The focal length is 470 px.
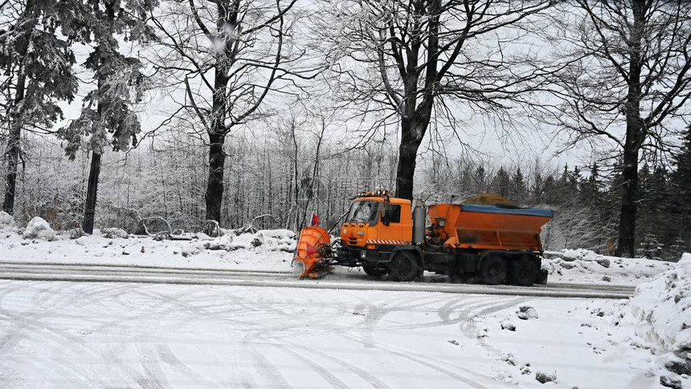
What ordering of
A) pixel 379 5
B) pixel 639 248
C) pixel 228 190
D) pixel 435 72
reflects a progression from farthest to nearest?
pixel 228 190, pixel 639 248, pixel 435 72, pixel 379 5

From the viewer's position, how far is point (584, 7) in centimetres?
1343

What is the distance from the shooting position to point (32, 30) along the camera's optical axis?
1964 centimetres

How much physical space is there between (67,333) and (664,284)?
813 cm

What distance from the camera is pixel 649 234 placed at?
42969 mm

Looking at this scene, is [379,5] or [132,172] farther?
[132,172]

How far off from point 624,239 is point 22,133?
28266 millimetres

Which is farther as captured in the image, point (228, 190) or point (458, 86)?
point (228, 190)

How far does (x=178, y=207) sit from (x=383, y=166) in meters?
21.8

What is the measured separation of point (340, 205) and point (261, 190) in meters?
9.36

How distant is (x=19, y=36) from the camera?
19781 mm

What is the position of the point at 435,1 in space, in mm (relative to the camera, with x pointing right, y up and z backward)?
(2788, 6014, -14547)

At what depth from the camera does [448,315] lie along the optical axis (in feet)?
26.4

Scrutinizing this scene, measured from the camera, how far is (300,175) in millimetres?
43375

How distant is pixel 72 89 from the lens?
67.3 ft

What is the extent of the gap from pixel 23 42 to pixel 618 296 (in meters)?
24.0

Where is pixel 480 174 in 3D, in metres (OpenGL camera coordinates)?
(5.39, 0.78, -18.59)

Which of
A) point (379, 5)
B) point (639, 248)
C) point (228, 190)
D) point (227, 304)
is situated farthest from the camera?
point (228, 190)

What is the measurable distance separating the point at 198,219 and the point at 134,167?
315 inches

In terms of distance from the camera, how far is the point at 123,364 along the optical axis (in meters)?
5.13

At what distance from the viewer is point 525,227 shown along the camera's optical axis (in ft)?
46.5

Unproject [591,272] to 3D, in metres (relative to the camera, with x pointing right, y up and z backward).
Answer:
(8.78, -2.79, -16.66)

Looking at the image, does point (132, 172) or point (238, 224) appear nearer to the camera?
point (132, 172)
